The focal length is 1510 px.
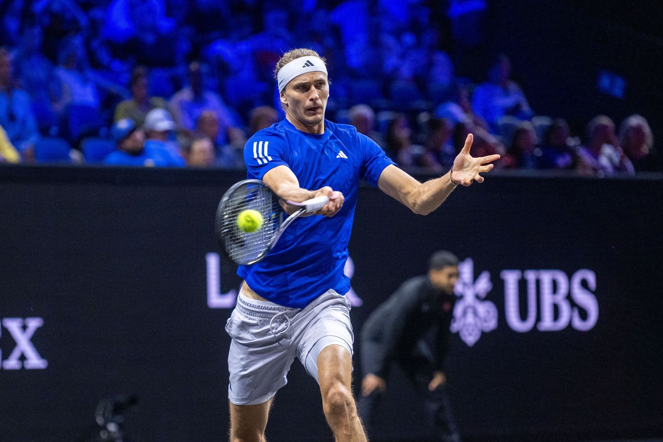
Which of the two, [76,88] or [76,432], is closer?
[76,432]

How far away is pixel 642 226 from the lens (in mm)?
12062

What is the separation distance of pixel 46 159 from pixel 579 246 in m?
4.62

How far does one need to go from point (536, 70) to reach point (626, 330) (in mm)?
9398

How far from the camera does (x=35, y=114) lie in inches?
579

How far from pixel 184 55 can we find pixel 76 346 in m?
8.28

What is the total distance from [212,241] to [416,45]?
10.0 meters

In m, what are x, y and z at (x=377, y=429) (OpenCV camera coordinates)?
(0.34, 1.53, 11.12)

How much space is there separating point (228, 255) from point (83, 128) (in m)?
8.10

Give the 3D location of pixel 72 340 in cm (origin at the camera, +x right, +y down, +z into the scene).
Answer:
(-174, 81, 1017)

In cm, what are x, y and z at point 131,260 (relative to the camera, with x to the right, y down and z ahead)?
(-138, 28, 1045)

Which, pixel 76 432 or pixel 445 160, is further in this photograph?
pixel 445 160

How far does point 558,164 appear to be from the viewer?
1590 cm

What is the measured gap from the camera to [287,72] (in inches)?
287

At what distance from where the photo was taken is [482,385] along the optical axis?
1145 centimetres

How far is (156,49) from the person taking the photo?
17.4m

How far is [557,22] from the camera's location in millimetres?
21125

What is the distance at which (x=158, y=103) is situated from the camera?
14.6m

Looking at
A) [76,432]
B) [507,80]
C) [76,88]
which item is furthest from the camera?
[507,80]

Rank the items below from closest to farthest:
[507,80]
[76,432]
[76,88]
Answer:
[76,432], [76,88], [507,80]

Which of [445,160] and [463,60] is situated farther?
[463,60]

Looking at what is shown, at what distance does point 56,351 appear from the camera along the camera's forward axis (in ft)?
33.2

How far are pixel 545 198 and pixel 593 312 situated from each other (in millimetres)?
992
